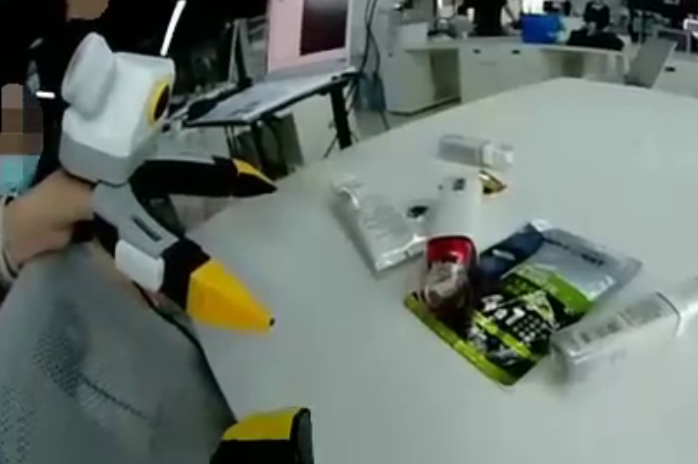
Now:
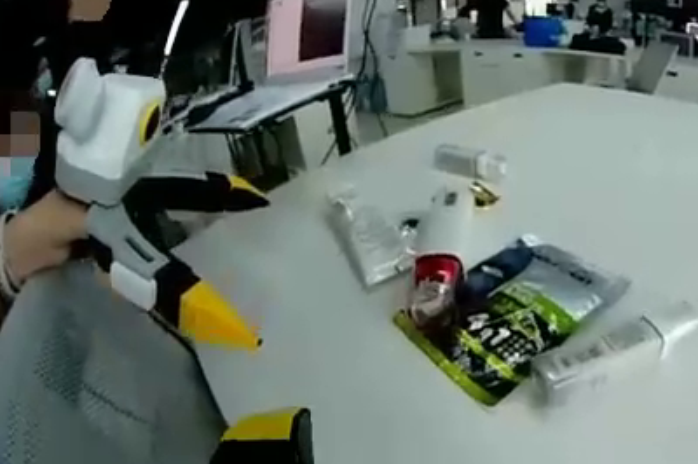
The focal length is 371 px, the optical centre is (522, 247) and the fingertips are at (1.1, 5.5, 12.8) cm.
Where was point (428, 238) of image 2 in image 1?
[437, 223]
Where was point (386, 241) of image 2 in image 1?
[394, 227]
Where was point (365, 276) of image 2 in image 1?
[374, 262]
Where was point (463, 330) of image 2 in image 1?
[477, 311]
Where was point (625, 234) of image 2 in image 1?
[633, 219]
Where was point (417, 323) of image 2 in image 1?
[431, 305]
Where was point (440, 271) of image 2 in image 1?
[453, 252]
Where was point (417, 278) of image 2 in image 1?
[430, 260]
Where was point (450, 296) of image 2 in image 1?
[464, 276]
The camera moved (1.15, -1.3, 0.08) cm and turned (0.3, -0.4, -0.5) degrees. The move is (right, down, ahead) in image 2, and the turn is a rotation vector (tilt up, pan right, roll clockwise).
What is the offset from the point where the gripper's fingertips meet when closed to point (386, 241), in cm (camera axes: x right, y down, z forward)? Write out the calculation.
Same point in image 1: (394, 227)
Lens distortion: too large to triangulate
Estimated depth ≈ 33.9 cm
Right of the camera ≈ -13.0 cm
Down from the camera ≈ -0.6 cm
Offset = (right, down, depth) - fingertips = (-13.0, -0.6, 33.9) - (1.1, 5.5, 12.8) = (-14.1, -6.1, 21.1) cm
Between the fingers? no
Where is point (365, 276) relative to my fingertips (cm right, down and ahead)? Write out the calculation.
Same point in image 1: (374, 262)
Lens distortion: too large to triangulate
Estimated depth ≈ 30.5 cm
Right of the camera ≈ -13.8 cm
Down from the camera ≈ 2.5 cm
Offset = (right, down, depth) - fingertips = (-13.8, 2.5, 30.5) - (1.1, 5.5, 12.8) = (-14.9, -3.0, 17.7) cm
Between the fingers? no
